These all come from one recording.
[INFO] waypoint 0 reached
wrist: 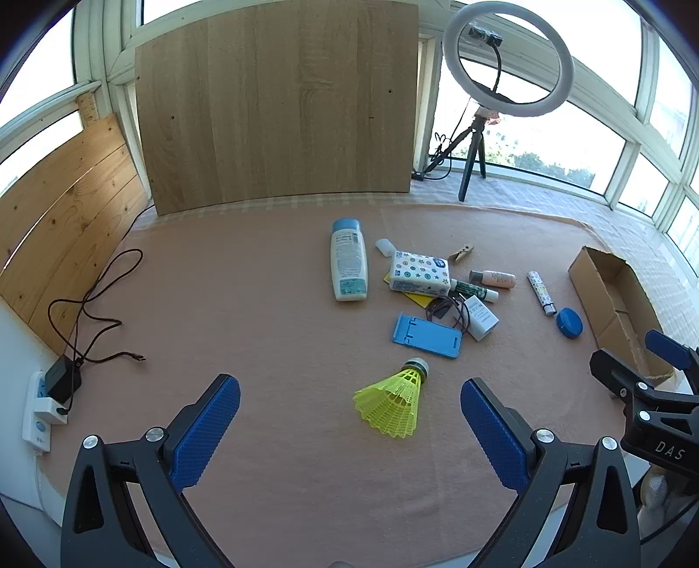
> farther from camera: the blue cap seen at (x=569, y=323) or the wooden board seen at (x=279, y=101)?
The wooden board
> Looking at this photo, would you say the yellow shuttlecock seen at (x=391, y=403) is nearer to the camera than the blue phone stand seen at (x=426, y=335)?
Yes
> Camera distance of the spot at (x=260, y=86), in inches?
About 13.6 inches
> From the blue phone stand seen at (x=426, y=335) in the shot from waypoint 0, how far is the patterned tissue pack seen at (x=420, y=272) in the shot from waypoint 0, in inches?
About 3.1 inches
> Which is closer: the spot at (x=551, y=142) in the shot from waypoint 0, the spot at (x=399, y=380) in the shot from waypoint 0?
The spot at (x=399, y=380) in the shot from waypoint 0
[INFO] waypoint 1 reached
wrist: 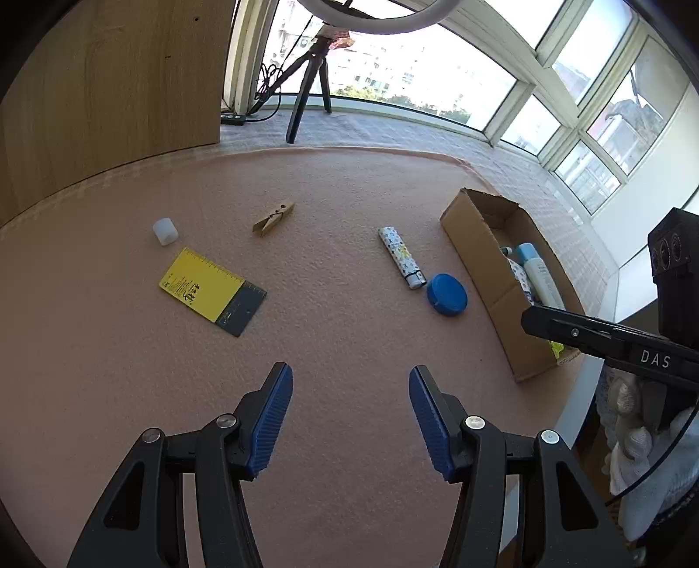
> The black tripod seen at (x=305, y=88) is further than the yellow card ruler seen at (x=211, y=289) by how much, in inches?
About 4.5 inches
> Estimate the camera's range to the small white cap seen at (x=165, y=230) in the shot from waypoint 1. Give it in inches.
About 8.4 inches
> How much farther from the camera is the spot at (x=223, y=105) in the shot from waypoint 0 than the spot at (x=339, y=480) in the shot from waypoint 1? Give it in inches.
7.4 inches
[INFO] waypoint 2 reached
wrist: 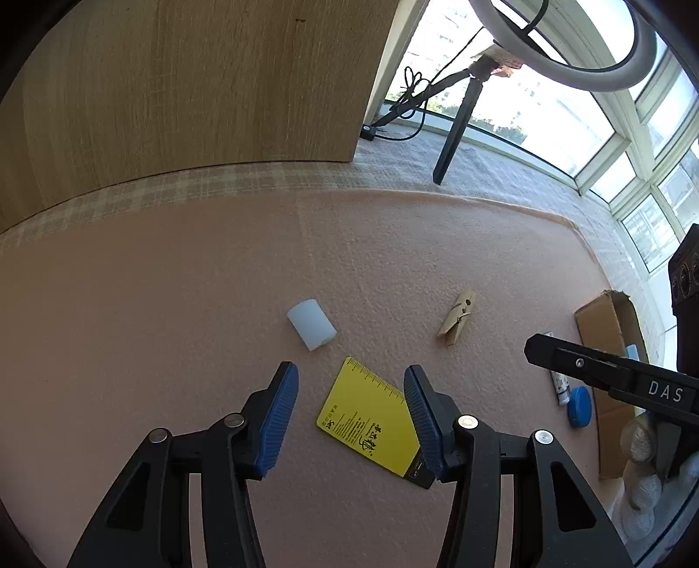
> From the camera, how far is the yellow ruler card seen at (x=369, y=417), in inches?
About 6.2 inches
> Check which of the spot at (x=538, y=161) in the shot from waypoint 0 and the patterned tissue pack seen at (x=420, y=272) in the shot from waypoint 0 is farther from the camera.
The spot at (x=538, y=161) in the shot from waypoint 0
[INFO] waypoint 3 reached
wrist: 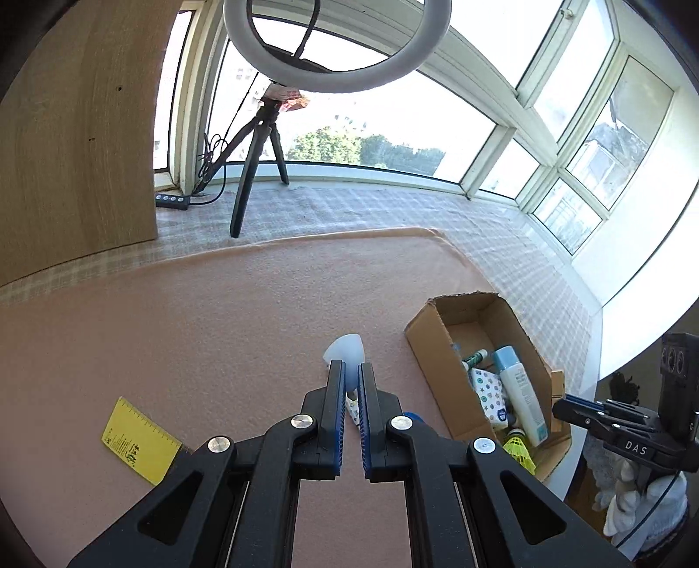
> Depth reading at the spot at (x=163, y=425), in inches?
About 6.7 inches
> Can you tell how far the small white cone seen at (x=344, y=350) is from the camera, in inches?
About 5.0 inches
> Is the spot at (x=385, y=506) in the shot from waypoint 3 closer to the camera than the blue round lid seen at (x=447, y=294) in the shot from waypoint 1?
Yes
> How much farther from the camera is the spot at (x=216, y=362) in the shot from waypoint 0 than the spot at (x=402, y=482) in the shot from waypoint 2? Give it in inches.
5.1 inches
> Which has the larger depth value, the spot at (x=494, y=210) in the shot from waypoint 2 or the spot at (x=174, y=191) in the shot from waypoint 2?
The spot at (x=494, y=210) in the shot from waypoint 2
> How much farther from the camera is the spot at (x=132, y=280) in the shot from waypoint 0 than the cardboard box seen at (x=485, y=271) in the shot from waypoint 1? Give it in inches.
1.9 inches
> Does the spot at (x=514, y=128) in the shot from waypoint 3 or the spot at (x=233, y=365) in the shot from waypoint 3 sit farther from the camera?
The spot at (x=514, y=128) in the shot from waypoint 3
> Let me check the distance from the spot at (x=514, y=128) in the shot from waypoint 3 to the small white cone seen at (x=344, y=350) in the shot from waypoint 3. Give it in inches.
About 38.5 inches
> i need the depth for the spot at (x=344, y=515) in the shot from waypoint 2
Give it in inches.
About 4.8 inches
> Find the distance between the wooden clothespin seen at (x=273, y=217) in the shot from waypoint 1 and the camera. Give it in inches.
About 10.3 inches
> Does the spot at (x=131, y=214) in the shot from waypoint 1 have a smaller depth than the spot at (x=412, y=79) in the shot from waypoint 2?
Yes
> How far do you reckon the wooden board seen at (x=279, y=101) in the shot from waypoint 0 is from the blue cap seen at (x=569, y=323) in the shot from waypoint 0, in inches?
About 23.4 inches
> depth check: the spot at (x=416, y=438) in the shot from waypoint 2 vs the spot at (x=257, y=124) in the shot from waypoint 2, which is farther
The spot at (x=257, y=124) in the shot from waypoint 2
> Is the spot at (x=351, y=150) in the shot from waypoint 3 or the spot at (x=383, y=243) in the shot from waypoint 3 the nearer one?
The spot at (x=383, y=243) in the shot from waypoint 3
